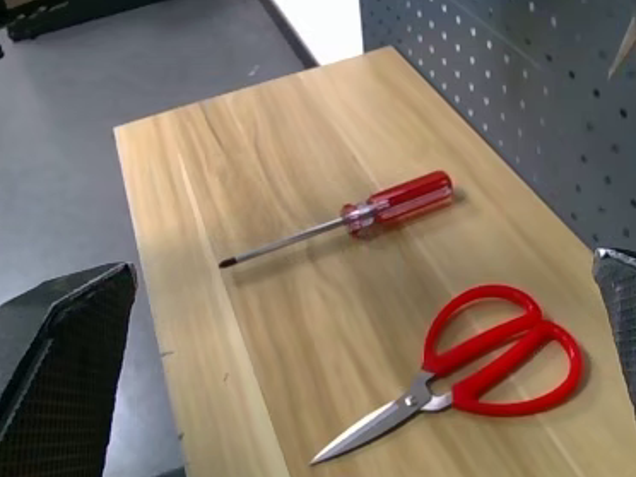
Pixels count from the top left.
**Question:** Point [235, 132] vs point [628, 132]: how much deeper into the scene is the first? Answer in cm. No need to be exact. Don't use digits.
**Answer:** twenty-three centimetres

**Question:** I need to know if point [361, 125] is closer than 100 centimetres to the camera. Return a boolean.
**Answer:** true

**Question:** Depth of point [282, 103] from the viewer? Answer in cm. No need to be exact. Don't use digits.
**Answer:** sixty-three centimetres

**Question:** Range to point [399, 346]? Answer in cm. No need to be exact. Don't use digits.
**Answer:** forty-one centimetres

